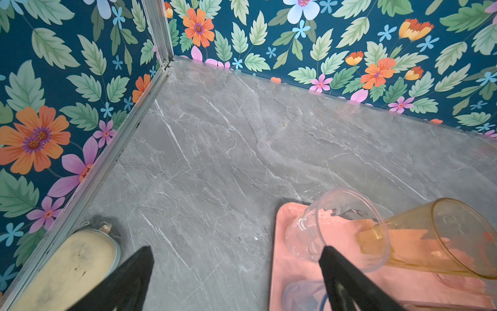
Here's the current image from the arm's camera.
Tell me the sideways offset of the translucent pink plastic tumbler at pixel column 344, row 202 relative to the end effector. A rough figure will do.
right by 139mm
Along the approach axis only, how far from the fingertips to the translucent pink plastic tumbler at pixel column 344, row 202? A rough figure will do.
119mm
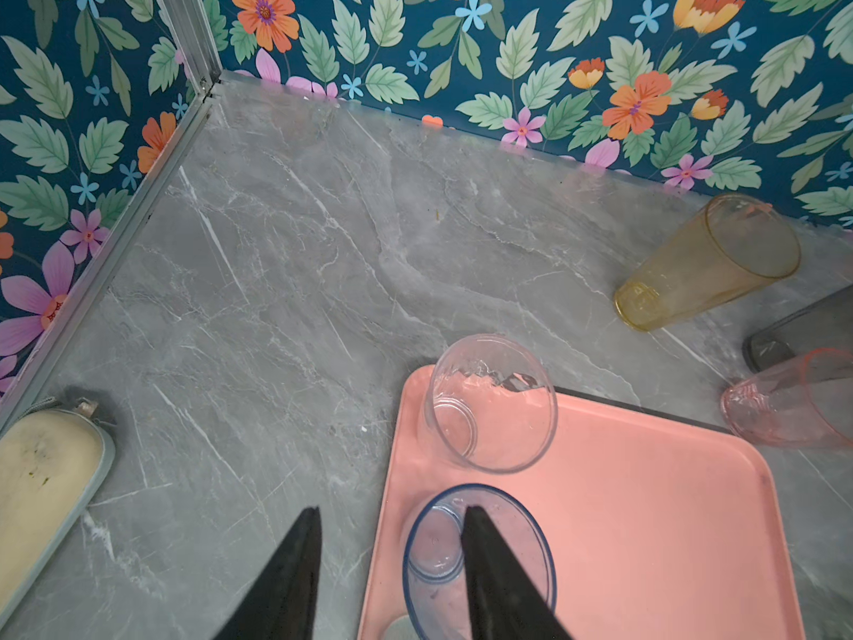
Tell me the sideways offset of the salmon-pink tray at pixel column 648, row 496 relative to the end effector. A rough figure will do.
right by 244mm
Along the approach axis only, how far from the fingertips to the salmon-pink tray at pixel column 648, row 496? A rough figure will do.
177mm
